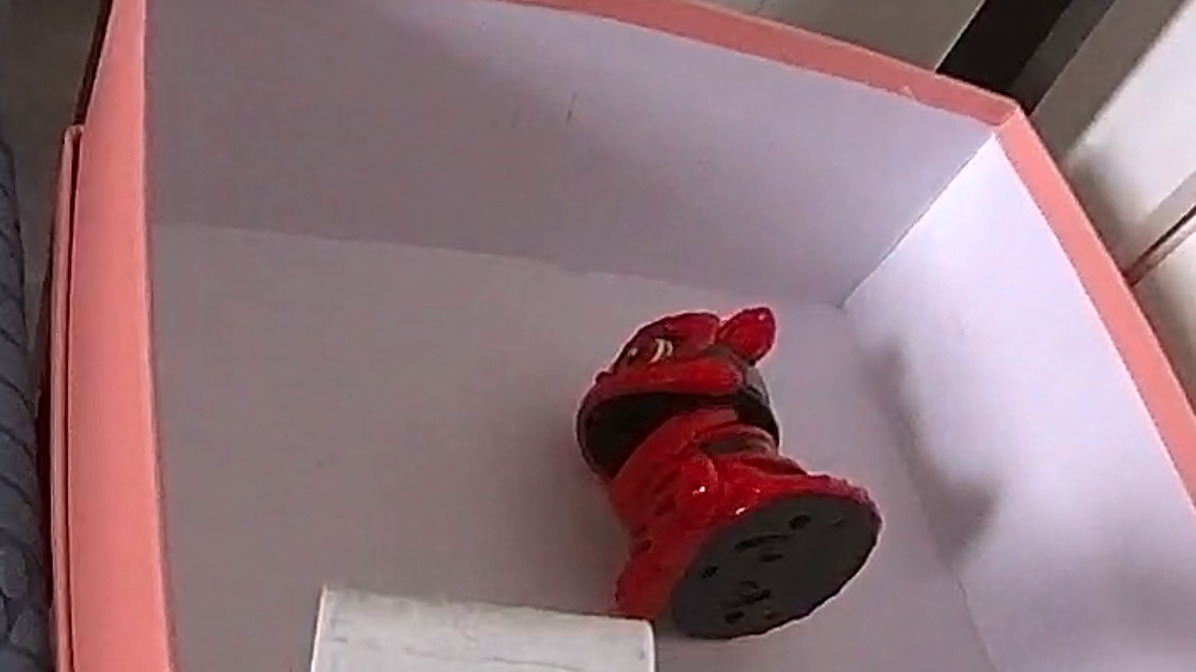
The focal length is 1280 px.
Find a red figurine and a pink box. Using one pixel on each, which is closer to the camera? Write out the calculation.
Red figurine: at (746, 541), depth ≈ 34.0 cm
Pink box: at (376, 187), depth ≈ 38.7 cm
Comparison: 34.0 < 38.7
Closer to the camera: red figurine
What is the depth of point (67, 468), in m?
0.296
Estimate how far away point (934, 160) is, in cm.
43.5
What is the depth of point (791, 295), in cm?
48.5
